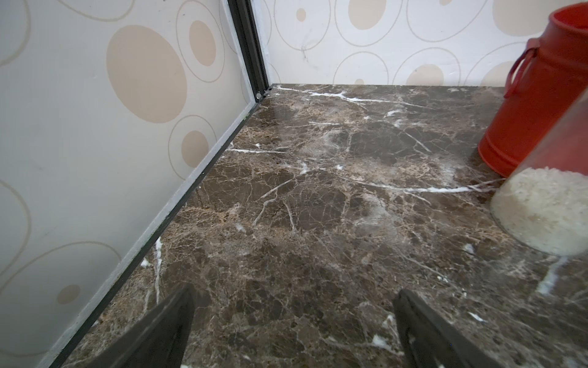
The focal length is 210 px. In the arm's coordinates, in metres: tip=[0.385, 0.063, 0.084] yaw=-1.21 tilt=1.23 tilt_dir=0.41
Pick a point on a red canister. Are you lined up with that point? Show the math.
Red canister: pixel (519, 123)
Spot straight below the gripper: (306, 334)
Error right in the picture ~ 0.203 m
Error up in the picture ~ 0.134 m
Picture right, in the arm's axes = (cos(yaw), sin(yaw)) = (cos(-1.21), sin(-1.21)) = (0.353, -0.936)
Picture up, in the arm's axes = (-sin(yaw), cos(yaw)) = (0.936, 0.353)
Move = error right * picture right + error up * picture up = 0.203 * (0.353, -0.936) + 0.134 * (0.936, 0.353) = (0.197, -0.143) m
Goal = tip + move = (0.385, 0.063) + (0.197, -0.143) = (0.582, -0.080) m
Length of the move = sqrt(0.197**2 + (-0.143)**2) = 0.243 m
Lined up (within 0.02 m)? 0.243 >= 0.02, so no
